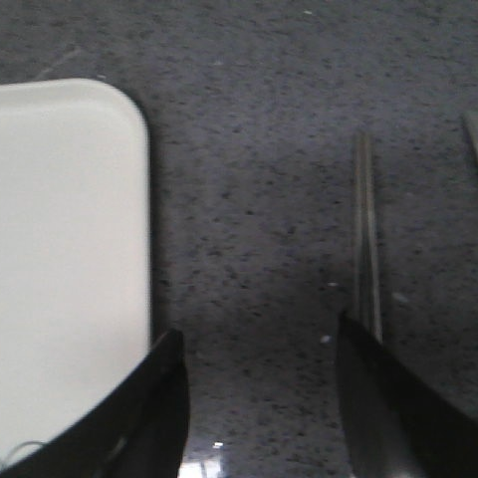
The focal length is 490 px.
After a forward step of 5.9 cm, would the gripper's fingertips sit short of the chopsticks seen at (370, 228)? Yes.
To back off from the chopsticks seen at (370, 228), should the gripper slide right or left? left
